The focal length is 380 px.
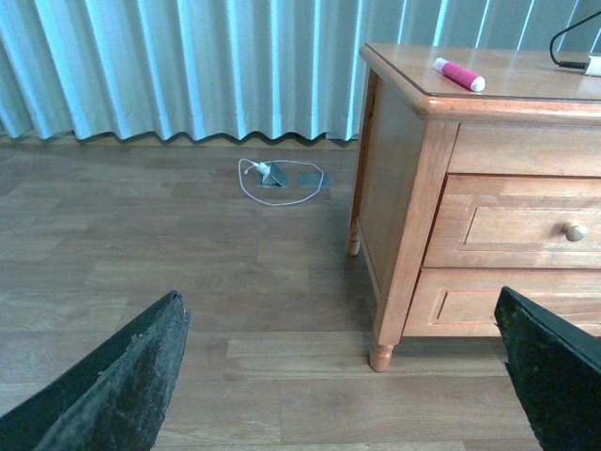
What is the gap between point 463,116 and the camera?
0.400m

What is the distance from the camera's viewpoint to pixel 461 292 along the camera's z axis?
567 millimetres

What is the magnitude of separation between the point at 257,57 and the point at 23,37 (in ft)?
2.752

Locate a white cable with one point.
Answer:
(264,170)

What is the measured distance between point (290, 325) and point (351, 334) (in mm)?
129

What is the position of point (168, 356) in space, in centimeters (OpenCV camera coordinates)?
(-3.1, 2.9, 8.7)

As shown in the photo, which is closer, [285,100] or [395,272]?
[395,272]

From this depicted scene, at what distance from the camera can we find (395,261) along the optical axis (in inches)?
20.89

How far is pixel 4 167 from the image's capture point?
4.460 feet

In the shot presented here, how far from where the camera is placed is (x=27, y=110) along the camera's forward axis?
150.8 cm

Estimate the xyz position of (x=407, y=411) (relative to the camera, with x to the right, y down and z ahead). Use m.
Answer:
(0.183, 0.309, 0.637)

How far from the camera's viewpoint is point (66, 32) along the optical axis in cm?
133.1

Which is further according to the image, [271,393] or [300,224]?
[300,224]

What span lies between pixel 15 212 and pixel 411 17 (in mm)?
1470

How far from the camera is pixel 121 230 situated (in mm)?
1059

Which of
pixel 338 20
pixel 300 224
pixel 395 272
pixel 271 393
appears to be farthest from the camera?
pixel 338 20

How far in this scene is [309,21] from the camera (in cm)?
133.4

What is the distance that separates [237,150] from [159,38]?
1.611ft
